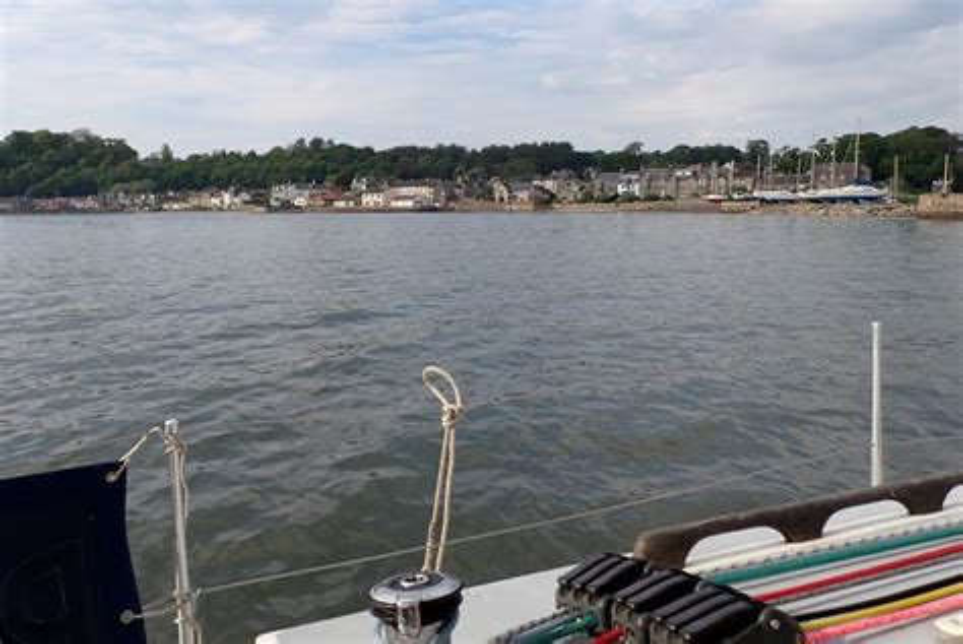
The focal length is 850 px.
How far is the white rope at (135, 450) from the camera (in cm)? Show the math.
Edge pixels: (158, 425), (107, 481)
Actual size ≈ 18.2 cm
Apparent size = √((158 − 107)² + (481 − 425)²) = 76 px
Distance = focal length × actual size / apparent size = 850 × 18.2 / 76 = 203.6 cm
